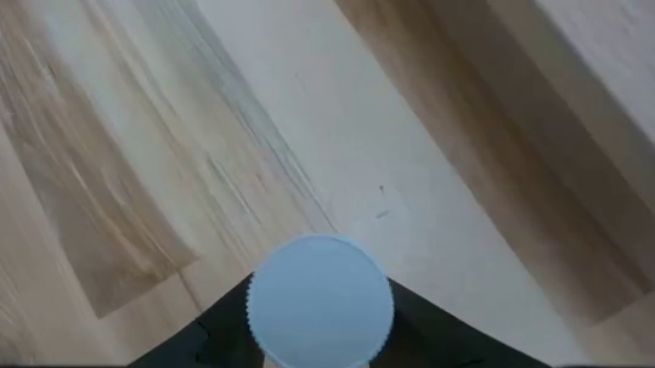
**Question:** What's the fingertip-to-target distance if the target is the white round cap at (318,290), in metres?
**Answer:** 0.040

